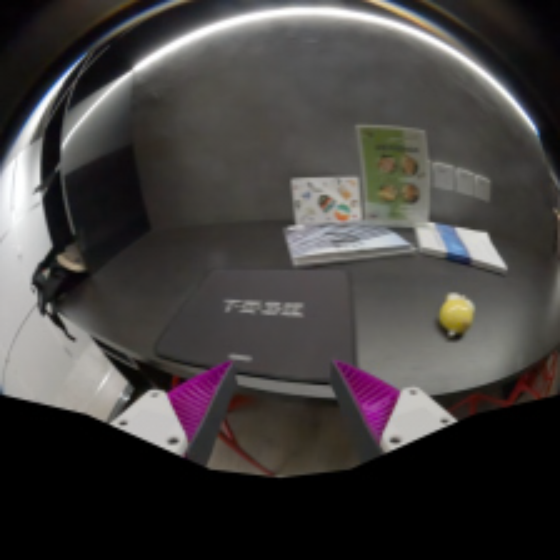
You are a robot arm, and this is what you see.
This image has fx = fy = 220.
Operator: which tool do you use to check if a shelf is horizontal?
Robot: A spirit level
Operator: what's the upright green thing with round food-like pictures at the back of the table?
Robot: It looks like a printed leaflet or menu card standing against the wall.
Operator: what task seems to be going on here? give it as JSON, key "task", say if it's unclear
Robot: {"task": "unclear, the open gripper is facing a table with items on it and holds nothing"}
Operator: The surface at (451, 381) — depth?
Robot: The camera is 18.8 cm from the surface at (451, 381).
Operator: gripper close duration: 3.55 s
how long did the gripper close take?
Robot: 3.55 s
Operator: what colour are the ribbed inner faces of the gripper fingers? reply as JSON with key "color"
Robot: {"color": "magenta"}
